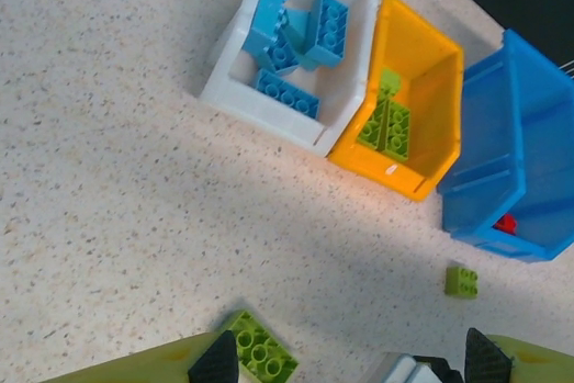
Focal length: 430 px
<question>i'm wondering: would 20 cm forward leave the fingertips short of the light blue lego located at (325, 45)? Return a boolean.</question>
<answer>True</answer>
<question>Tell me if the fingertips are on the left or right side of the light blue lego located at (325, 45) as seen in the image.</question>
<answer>Right</answer>
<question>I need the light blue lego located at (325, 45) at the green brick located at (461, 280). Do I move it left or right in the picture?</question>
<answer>Right</answer>
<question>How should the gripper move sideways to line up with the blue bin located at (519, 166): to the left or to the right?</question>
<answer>Right</answer>
